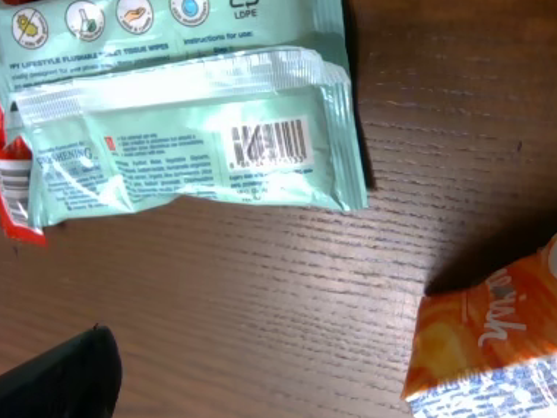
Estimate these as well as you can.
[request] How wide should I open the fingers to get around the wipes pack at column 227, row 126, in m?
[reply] 0.044 meters
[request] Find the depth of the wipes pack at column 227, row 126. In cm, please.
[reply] 15.3 centimeters
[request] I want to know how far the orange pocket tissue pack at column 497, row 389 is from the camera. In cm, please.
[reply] 11.9 centimeters
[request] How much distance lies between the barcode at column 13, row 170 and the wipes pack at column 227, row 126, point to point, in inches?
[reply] 4.0 inches
